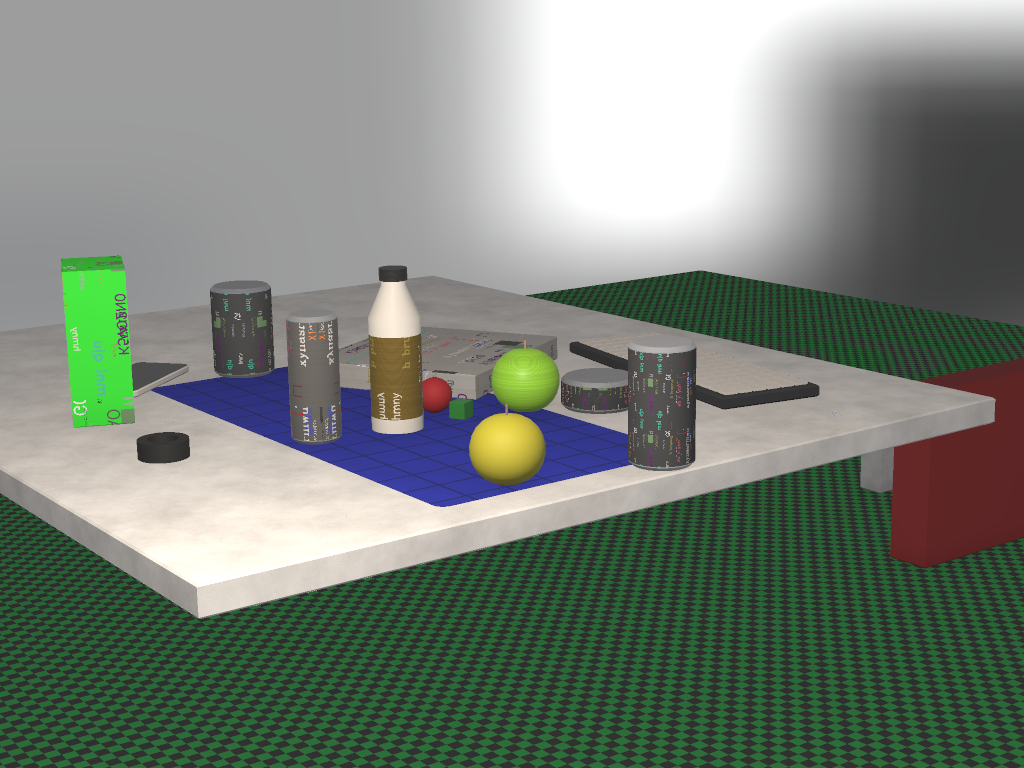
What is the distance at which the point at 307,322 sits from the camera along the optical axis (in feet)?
5.589

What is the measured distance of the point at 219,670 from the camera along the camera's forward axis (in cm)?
332.2

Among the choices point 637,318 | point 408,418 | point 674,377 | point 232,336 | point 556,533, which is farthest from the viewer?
point 637,318

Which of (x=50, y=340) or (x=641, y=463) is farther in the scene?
(x=50, y=340)

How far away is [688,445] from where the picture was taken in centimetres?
162.0

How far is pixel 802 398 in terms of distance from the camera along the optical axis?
1902 millimetres

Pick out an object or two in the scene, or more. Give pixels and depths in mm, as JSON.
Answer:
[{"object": "bottle", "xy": [395, 356], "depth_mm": 1755}, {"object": "ball", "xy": [436, 395], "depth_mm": 1839}]

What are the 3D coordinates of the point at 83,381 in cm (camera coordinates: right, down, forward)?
(-46.4, -0.3, 181.3)

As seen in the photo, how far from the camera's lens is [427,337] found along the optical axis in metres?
2.129

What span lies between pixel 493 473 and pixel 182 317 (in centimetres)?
102.5

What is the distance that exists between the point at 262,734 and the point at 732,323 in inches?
159.22

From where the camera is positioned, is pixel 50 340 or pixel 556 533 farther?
pixel 556 533

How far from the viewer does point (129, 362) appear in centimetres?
182.2

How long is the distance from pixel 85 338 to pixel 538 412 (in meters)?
0.498

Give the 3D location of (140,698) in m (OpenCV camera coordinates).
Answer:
(-0.708, 0.599, 3.194)

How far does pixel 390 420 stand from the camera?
1.771 m

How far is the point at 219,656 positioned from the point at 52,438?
169.2cm

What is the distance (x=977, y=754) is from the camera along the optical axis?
9.533ft
